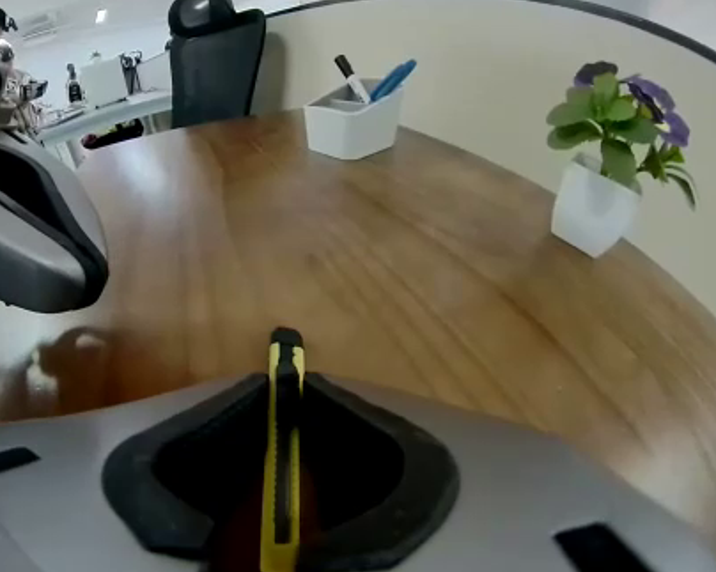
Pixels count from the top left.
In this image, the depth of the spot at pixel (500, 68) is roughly 14 in.
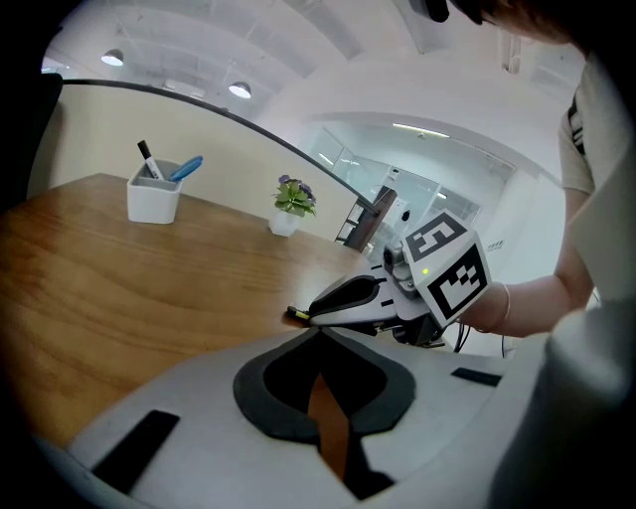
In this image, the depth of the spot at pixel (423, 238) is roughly 5 in.
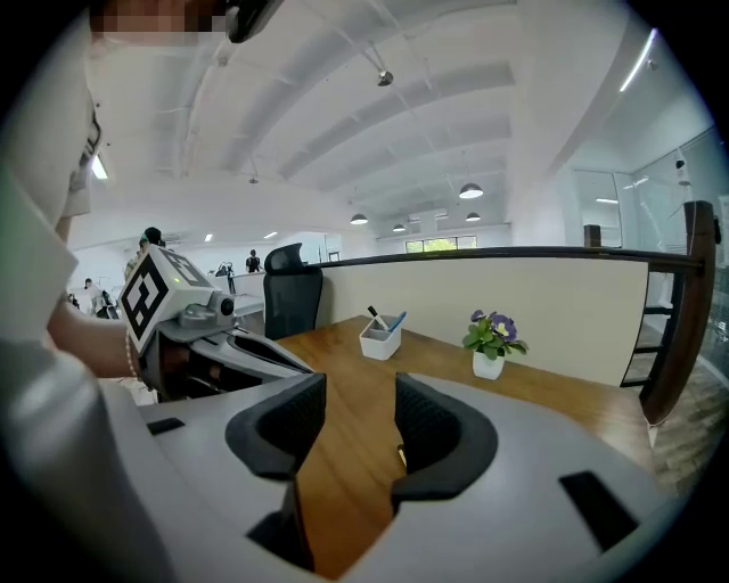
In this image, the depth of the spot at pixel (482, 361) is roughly 12 in.
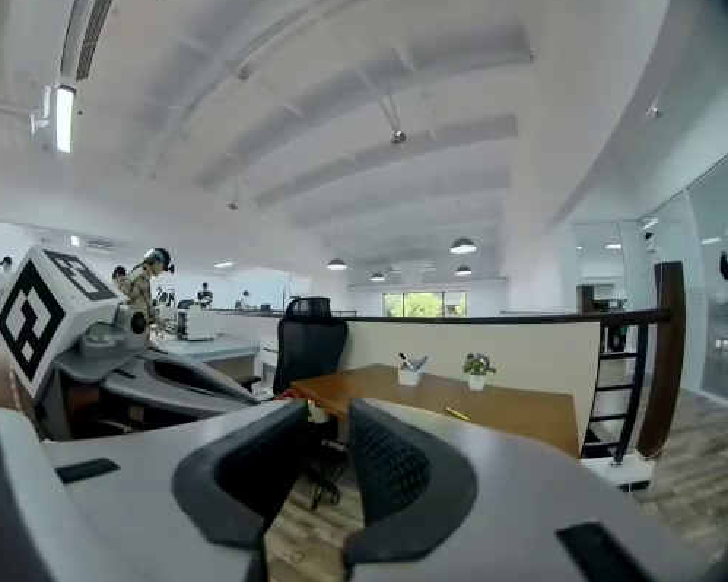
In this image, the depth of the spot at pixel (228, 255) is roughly 187 in.
